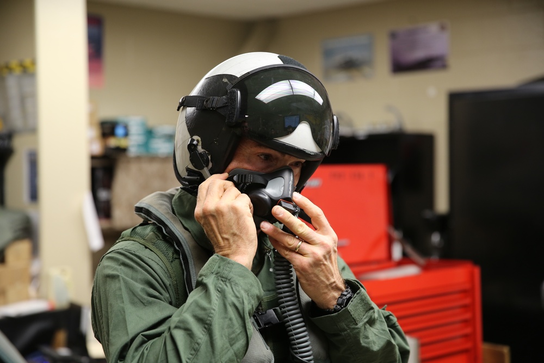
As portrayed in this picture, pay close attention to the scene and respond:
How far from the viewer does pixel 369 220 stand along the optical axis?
2.42 meters

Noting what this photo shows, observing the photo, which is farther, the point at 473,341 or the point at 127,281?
the point at 473,341

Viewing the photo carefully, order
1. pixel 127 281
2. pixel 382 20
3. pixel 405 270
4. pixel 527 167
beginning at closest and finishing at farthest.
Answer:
1. pixel 127 281
2. pixel 405 270
3. pixel 527 167
4. pixel 382 20

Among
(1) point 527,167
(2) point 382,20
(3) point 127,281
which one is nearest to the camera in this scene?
(3) point 127,281

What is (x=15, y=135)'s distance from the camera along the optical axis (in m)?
3.77

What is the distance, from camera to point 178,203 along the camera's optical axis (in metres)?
1.25

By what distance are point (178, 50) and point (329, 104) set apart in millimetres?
5576

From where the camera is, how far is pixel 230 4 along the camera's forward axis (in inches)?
237

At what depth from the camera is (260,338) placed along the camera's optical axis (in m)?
1.15

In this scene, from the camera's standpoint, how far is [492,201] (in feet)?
11.0

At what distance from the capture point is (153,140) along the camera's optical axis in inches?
226

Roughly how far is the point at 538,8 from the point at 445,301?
148 inches

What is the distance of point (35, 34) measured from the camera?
133 inches

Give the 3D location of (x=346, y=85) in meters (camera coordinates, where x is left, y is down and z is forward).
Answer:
(-0.86, -1.10, 6.40)

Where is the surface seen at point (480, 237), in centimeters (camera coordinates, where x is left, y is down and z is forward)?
(-126, 33, 337)

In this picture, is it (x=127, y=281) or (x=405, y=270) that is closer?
(x=127, y=281)

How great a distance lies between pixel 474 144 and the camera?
3486 millimetres

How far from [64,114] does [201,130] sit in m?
2.48

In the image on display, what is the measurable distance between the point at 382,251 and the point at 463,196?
1241 millimetres

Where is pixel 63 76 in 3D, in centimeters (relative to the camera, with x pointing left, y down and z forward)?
(128, -64, 341)

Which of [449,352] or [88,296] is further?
[88,296]

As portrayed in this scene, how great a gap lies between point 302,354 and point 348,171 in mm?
1264

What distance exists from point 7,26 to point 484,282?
3502mm
